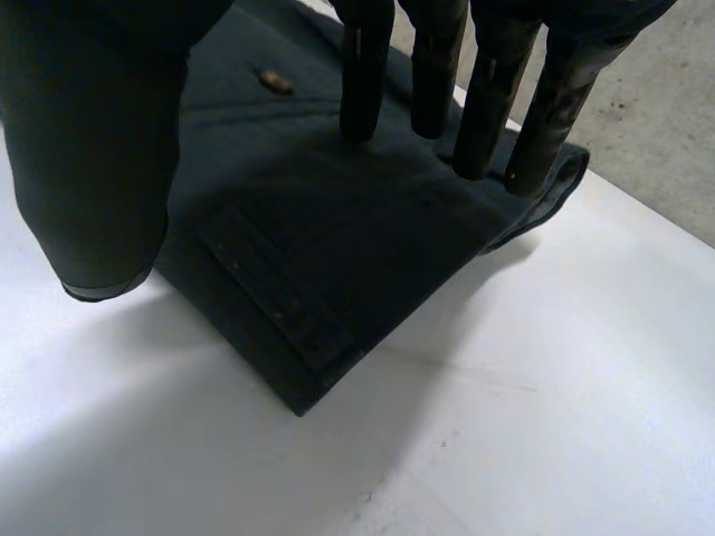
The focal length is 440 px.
the spot at (580, 199) vs the spot at (446, 304) closest: The spot at (446, 304)
camera proximity the spot at (620, 482) vs the spot at (658, 114): The spot at (620, 482)
distance between the spot at (508, 393) and the spot at (677, 383): 123 mm
farther from viewpoint the spot at (533, 501) vs the spot at (677, 383): The spot at (677, 383)
